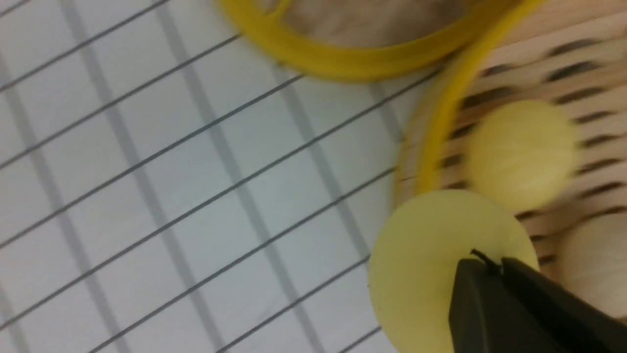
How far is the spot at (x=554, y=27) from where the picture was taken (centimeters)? 22.7 centimeters
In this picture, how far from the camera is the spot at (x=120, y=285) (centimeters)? 25.8 centimeters
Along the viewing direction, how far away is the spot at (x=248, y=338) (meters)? 0.260 meters
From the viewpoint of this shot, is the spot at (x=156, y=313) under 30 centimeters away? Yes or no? yes
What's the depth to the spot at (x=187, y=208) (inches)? 10.3 inches
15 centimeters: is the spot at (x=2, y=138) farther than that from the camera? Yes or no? yes
